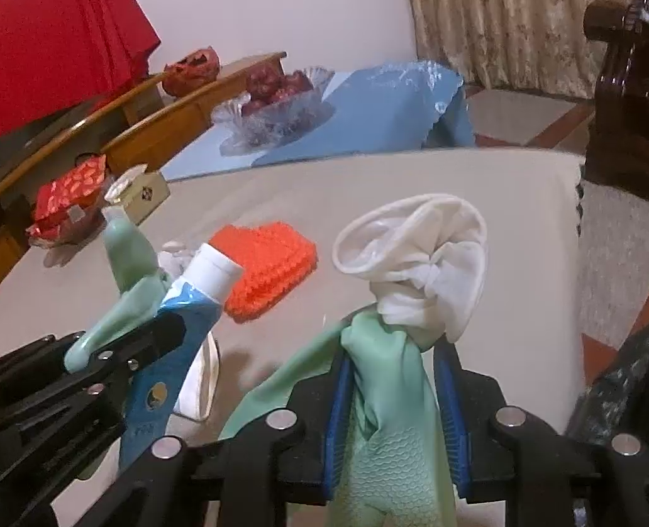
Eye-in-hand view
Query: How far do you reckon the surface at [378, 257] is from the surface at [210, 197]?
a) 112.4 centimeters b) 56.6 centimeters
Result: b) 56.6 centimeters
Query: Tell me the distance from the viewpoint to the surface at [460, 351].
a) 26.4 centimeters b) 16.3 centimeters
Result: a) 26.4 centimeters
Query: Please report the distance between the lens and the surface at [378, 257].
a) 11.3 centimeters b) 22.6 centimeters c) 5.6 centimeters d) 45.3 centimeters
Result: a) 11.3 centimeters
